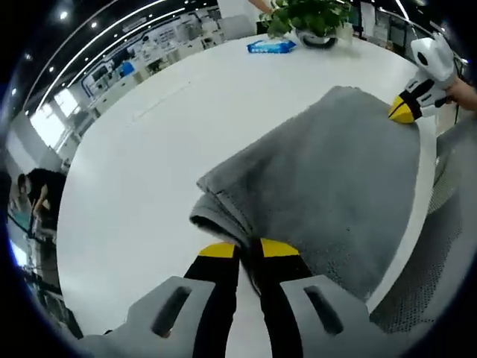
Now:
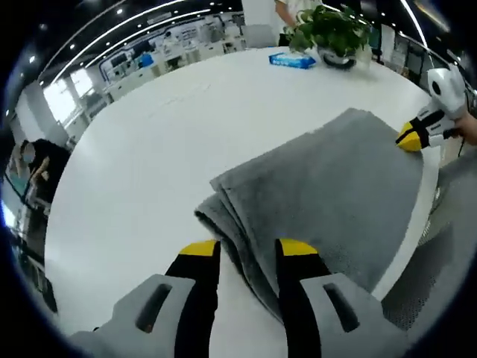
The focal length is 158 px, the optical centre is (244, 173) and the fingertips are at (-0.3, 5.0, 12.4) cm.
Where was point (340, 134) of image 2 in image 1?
[328, 114]
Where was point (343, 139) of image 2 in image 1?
[332, 118]
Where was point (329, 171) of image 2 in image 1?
[320, 156]
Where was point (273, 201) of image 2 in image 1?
[264, 197]
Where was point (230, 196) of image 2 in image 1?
[220, 196]
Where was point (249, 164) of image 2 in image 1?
[235, 158]
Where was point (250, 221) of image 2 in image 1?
[246, 219]
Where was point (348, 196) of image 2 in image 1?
[345, 180]
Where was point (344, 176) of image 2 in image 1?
[338, 159]
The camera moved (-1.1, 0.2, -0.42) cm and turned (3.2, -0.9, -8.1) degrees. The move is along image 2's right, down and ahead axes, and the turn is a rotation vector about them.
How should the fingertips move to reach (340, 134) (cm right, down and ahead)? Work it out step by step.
In image 1: (328, 114)
Lens distortion: too large to triangulate
Depth by eye: about 19.7 cm
Right of the camera: about 14.3 cm
Down from the camera: about -5.8 cm
Offset = (right, down, depth) - fingertips = (14.3, -5.8, 19.7) - (-0.3, 5.0, 12.4) = (14.6, -10.8, 7.3) cm
Would the fingertips close on that exact spot? no
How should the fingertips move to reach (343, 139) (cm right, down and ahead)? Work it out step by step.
In image 1: (332, 118)
Lens distortion: too large to triangulate
Depth by eye: about 19.1 cm
Right of the camera: about 14.3 cm
Down from the camera: about -5.0 cm
Offset = (right, down, depth) - fingertips = (14.3, -5.0, 19.1) - (-0.3, 5.0, 12.4) = (14.6, -10.0, 6.7) cm
Would the fingertips close on that exact spot? no
